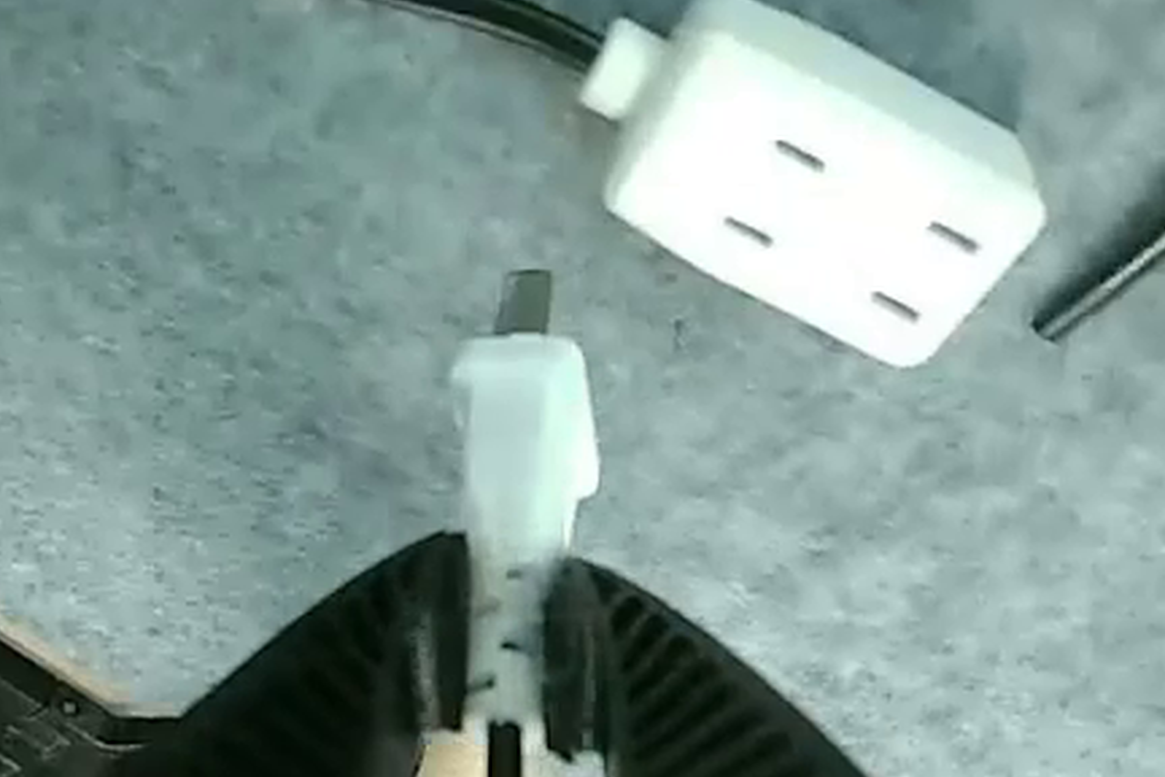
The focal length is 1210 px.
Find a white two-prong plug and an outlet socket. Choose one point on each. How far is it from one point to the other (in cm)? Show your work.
White two-prong plug: pixel (521, 433), depth: about 13.1 cm
Outlet socket: pixel (818, 206), depth: about 14.6 cm
Difference across the image: about 4.4 cm
Depth difference = 14.6 - 13.1 = 1.5 cm
Total distance = sqrt(difference across the image^2 + depth difference^2) = sqrt(4.4^2 + 1.5^2) = 4.6 cm
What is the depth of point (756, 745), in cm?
9.7
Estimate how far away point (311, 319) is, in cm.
18.5
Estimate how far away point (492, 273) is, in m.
0.177
